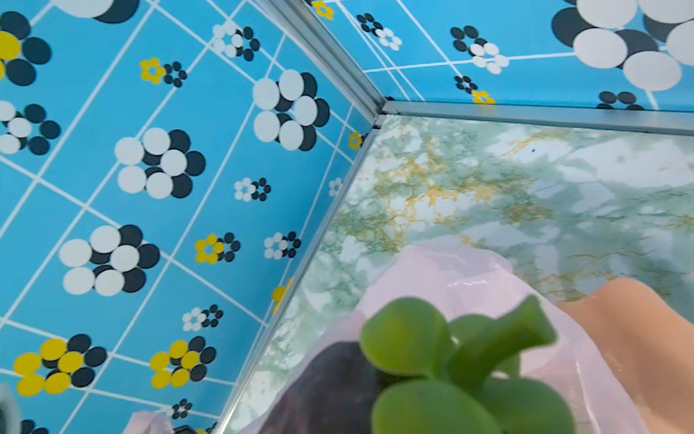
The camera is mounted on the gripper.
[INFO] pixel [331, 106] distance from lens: 0.807 m
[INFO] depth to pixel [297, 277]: 0.773 m
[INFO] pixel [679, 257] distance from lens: 0.393 m
